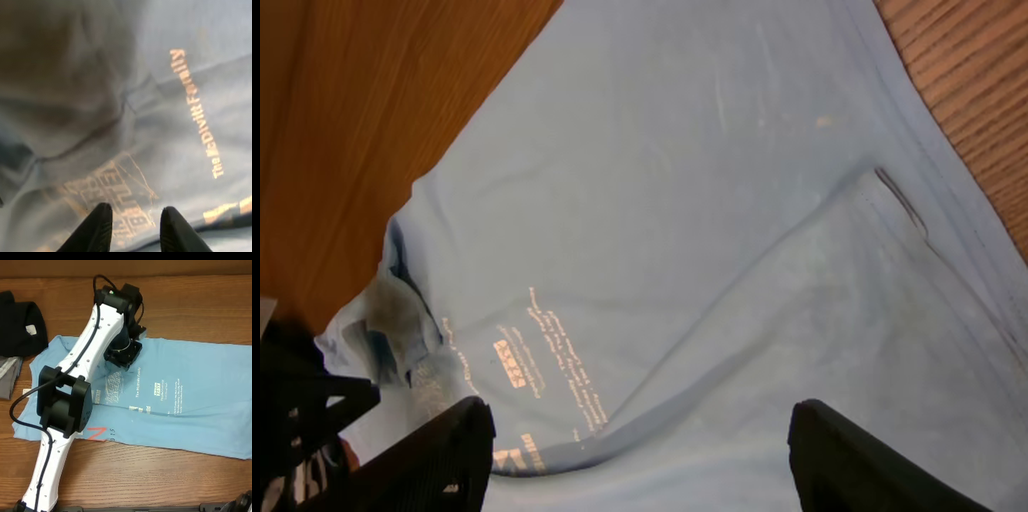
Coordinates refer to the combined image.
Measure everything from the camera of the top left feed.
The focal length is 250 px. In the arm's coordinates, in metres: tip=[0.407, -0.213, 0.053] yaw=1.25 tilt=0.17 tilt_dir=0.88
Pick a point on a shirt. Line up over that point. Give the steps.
Shirt: pixel (238, 80)
Spot straight below the gripper: (122, 135)
Gap right in the picture ≈ 0.065 m
Gap up in the picture ≈ 0.030 m
Picture right, in the arm's axes = (cos(yaw), sin(yaw)) = (cos(1.25), sin(1.25)) = (0.315, 0.949)
Picture up, in the arm's axes = (-sin(yaw), cos(yaw)) = (-0.949, 0.315)
Move = gap right × picture right + gap up × picture up = 0.065 × (0.315, 0.949) + 0.030 × (-0.949, 0.315) = (-0.008, 0.071) m
Goal = tip + move = (0.407, -0.213) + (-0.008, 0.071) = (0.399, -0.142) m
Distance to move = √((-0.008)² + 0.071²) = 0.071 m
Lined up to begin with (within 0.02 m)? 0.071 ≥ 0.02, so no
